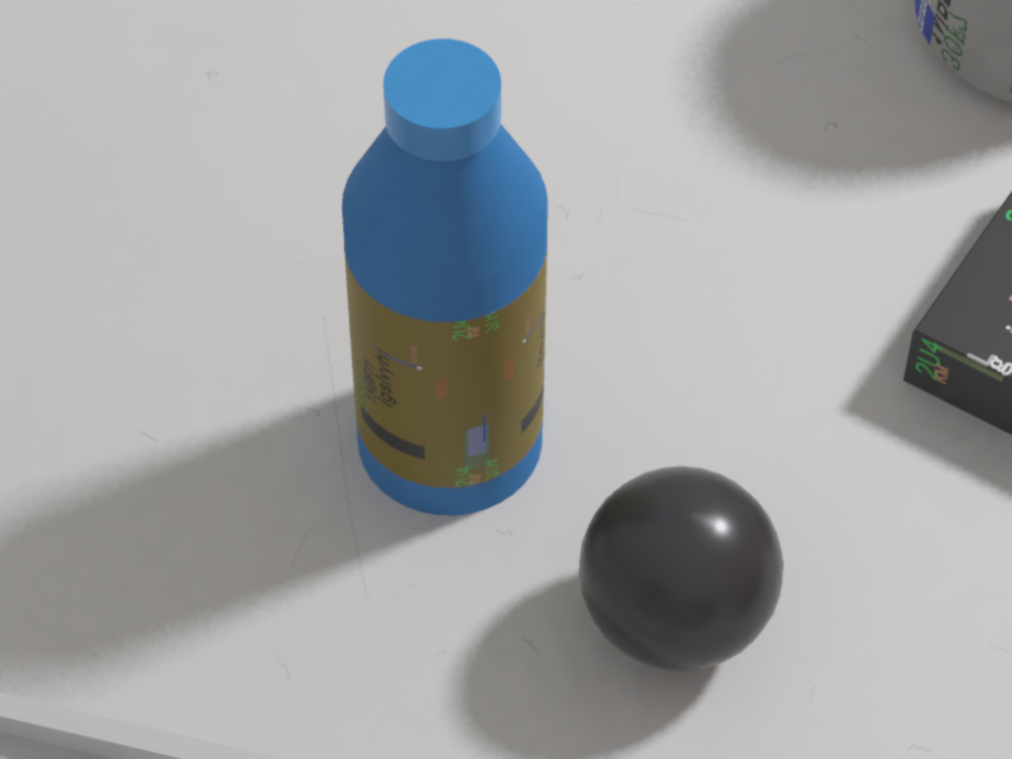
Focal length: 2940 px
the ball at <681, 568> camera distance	78.6 cm
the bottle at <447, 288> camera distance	76.8 cm
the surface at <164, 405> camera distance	88.0 cm
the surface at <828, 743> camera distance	81.5 cm
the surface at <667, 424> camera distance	87.7 cm
